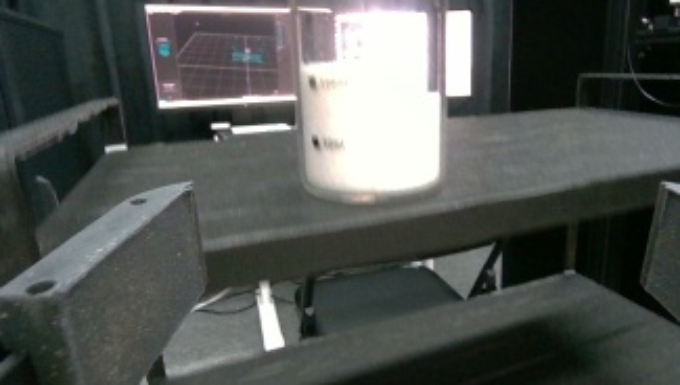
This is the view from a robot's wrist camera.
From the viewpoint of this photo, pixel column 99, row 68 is 195.6 cm away.
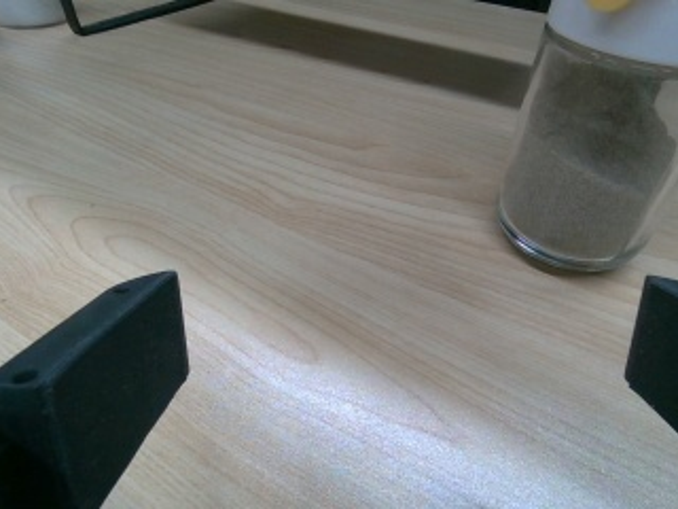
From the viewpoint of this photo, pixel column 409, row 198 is 16.4 cm away.
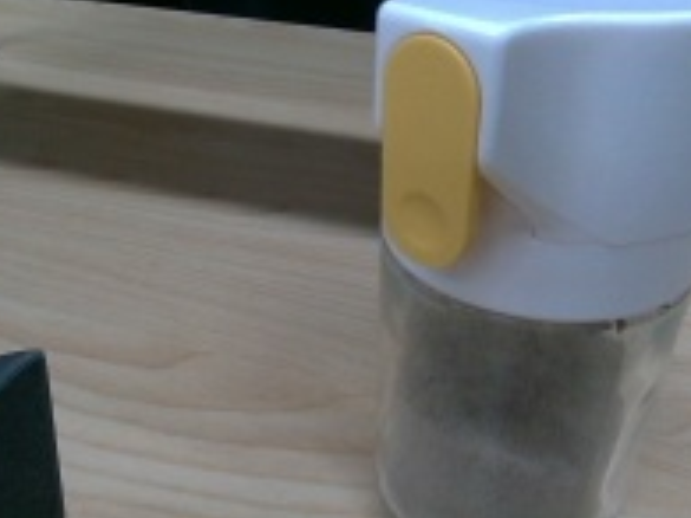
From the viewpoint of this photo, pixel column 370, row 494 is 14.8 cm away.
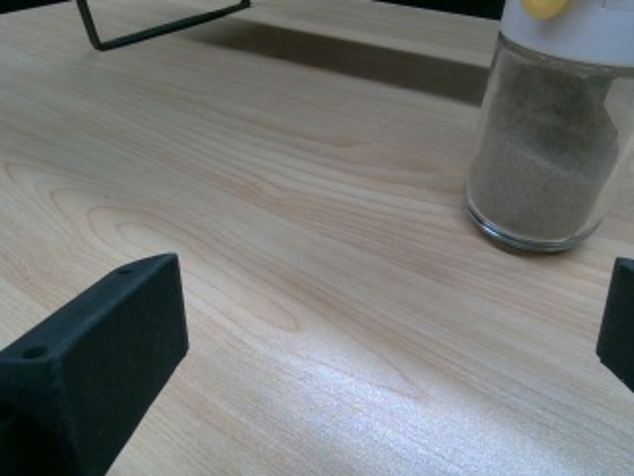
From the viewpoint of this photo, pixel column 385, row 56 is 27.1 cm away.
